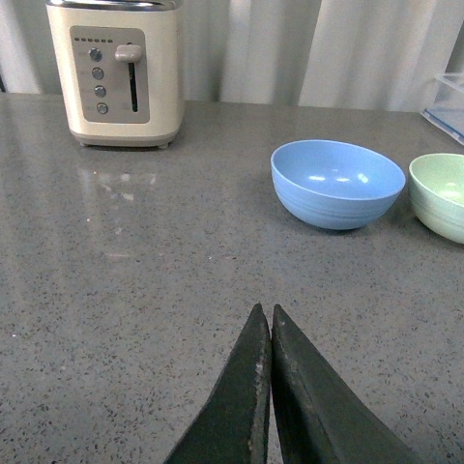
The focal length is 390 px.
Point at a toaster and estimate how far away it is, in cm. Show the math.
Pixel: (117, 47)
Edge pixels: (59, 73), (182, 73)
Size in pixels = 182 - 59 = 123 px
True size: about 14.8 cm
Depth = focal length * true size / size in pixels = 390 * 14.8 / 123 = 46.9 cm
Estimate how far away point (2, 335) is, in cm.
26.5
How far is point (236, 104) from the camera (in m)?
0.746
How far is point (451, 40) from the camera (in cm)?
68.0
